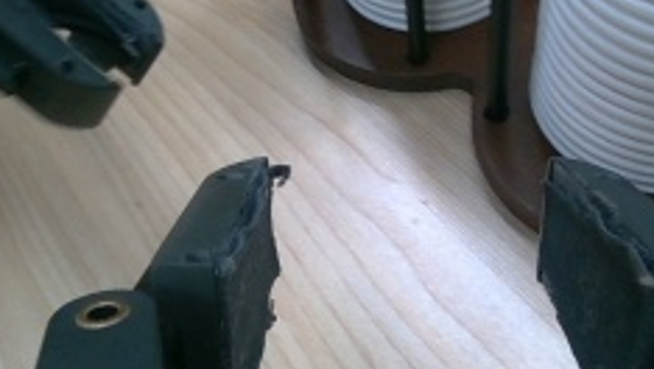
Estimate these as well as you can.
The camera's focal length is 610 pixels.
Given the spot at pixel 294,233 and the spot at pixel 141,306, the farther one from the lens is the spot at pixel 294,233.
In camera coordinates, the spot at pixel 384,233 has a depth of 202 millimetres.
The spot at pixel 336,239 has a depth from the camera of 205 millimetres.
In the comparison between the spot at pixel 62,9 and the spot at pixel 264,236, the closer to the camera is the spot at pixel 264,236.
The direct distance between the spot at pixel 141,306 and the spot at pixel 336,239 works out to 137 millimetres.
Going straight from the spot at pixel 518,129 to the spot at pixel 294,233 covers 83 millimetres.
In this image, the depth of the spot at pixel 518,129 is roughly 199 millimetres.
